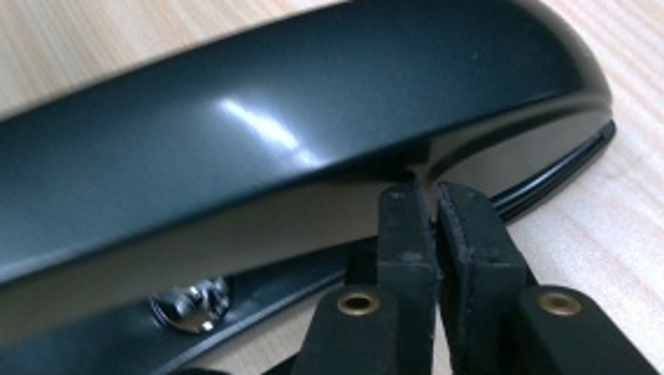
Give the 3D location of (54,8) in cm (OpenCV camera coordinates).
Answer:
(-11.3, -7.4, 22.0)

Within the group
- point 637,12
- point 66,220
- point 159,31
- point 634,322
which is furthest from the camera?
point 159,31

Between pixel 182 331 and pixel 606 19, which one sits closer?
pixel 182 331

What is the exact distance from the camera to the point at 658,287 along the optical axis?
141 millimetres

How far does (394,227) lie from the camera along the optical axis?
8.1cm

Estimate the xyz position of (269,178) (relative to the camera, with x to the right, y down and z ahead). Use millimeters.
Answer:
(-11, -2, 95)

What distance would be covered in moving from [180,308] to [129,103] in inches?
3.26

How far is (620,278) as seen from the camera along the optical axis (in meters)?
0.14

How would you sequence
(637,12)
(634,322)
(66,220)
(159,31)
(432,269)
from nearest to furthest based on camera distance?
(432,269), (66,220), (634,322), (637,12), (159,31)

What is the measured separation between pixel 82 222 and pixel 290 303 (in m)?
0.07

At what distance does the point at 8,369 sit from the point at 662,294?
189 millimetres

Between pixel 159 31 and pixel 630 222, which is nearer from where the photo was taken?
pixel 630 222

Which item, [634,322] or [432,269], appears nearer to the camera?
[432,269]

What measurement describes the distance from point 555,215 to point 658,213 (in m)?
0.03

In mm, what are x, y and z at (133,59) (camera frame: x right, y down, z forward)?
(-76, -49, 204)

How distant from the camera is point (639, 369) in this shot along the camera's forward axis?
0.05 meters

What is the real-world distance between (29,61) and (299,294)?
0.15m

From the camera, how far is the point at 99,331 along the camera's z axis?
0.15 meters

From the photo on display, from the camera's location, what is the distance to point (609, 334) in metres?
0.06

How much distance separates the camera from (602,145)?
155 mm

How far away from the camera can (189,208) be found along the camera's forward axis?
0.09 metres

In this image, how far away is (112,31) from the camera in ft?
0.69
